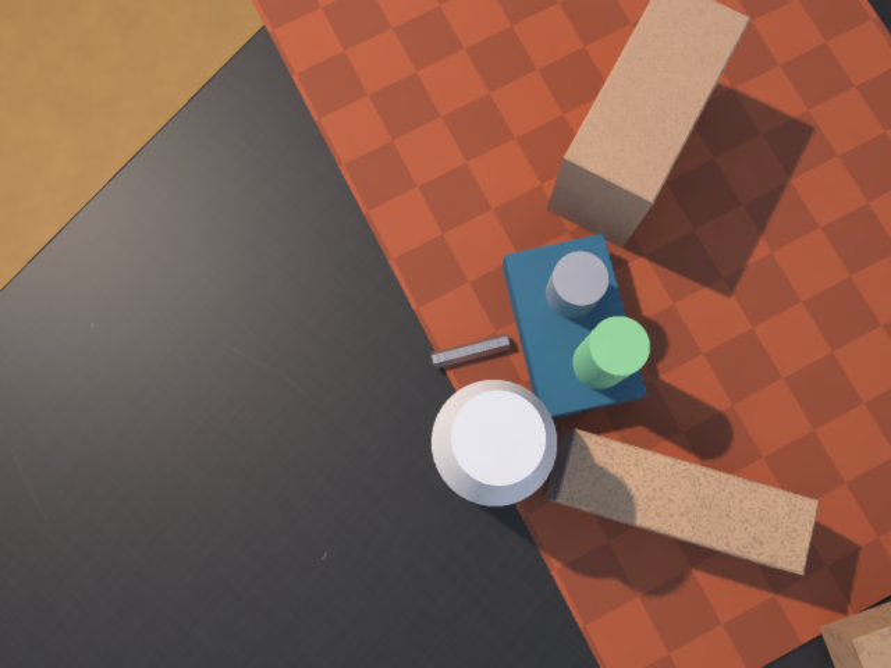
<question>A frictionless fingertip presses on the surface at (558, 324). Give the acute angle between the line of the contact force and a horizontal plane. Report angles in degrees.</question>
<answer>89</answer>
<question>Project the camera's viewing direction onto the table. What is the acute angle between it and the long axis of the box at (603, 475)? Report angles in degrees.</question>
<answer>70</answer>
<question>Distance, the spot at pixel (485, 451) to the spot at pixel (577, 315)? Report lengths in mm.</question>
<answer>96</answer>
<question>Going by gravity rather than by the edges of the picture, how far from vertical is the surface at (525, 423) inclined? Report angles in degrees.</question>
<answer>90</answer>
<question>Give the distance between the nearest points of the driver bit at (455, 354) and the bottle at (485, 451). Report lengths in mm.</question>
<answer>17</answer>
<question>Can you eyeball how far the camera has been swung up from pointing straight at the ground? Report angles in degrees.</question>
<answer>10</answer>
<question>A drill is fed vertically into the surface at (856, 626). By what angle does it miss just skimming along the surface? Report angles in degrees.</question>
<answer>0</answer>
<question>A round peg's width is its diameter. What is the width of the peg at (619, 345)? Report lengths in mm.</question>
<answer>21</answer>
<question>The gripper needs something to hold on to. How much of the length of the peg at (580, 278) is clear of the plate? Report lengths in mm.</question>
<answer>25</answer>
